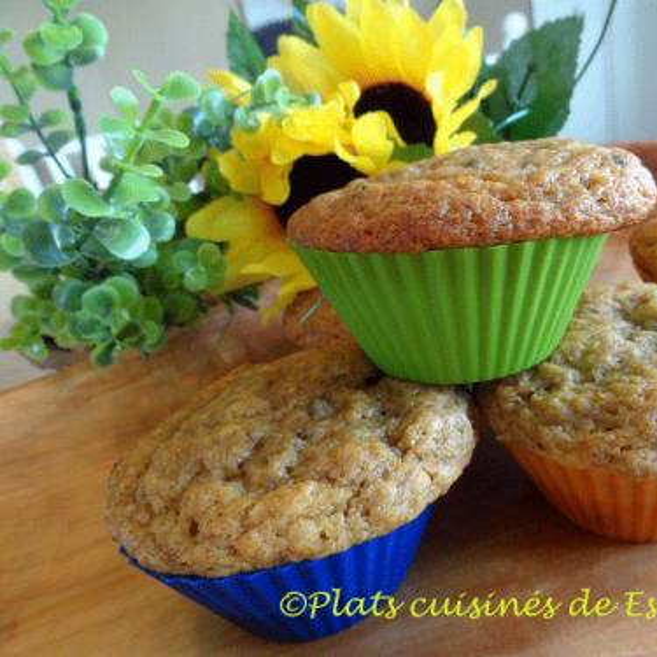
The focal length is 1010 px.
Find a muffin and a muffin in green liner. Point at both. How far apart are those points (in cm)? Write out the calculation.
Muffin: pixel (289, 489), depth ≈ 20.6 cm
Muffin in green liner: pixel (468, 253), depth ≈ 21.4 cm
Difference across the image ≈ 6.1 cm
Depth difference = 21.4 − 20.6 = 0.8 cm
Distance = √(difference across the image² + depth difference²) = √(6.1² + 0.8²) = 6.2 cm
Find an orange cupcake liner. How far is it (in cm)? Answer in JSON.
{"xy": [631, 498], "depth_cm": 22.6}
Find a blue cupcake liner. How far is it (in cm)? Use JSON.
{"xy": [303, 582], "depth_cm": 21.1}
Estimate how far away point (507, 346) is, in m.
0.237
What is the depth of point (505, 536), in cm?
24.2
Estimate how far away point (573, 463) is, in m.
0.222
